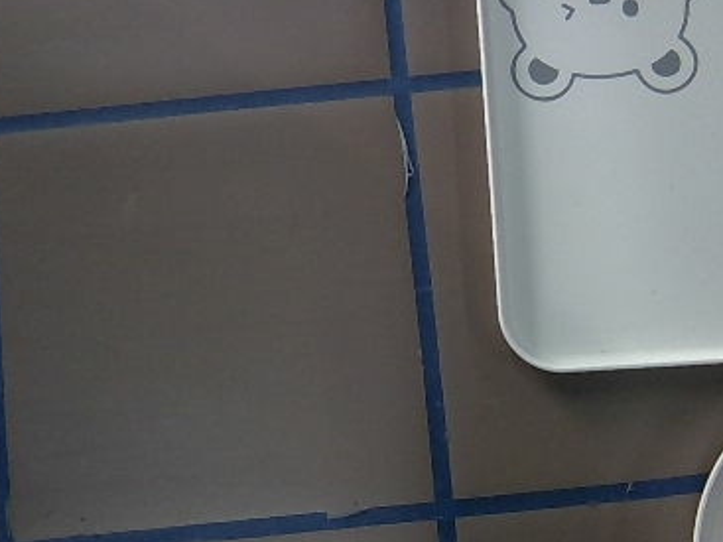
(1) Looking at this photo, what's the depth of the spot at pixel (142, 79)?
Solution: Roughly 0.535 meters.
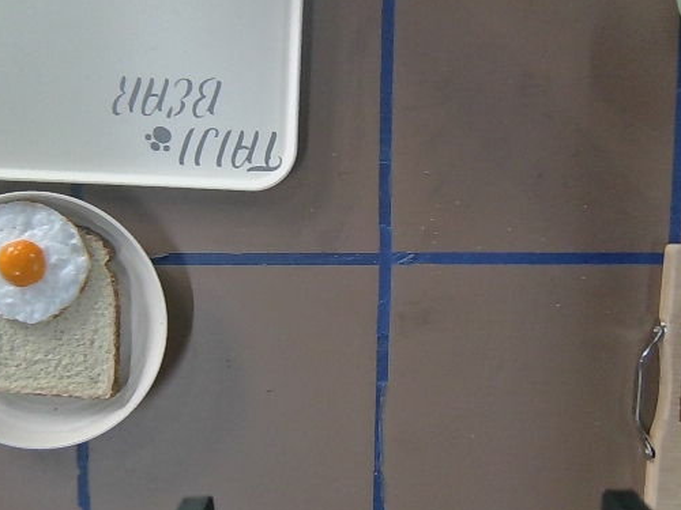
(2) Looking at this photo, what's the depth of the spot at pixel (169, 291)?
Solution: Roughly 0.488 meters.
